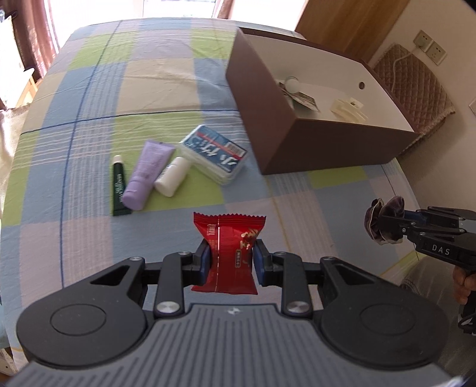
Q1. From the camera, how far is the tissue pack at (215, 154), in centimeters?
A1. Close to 28.4 centimeters.

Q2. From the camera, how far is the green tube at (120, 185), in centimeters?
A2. Close to 25.3 centimeters.

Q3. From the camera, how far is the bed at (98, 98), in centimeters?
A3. Close to 32.0 centimeters.

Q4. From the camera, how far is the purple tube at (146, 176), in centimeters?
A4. Close to 25.4 centimeters.

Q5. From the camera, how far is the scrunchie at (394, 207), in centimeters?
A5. Close to 21.3 centimeters.

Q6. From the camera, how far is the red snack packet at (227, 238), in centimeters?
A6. Close to 14.2 centimeters.

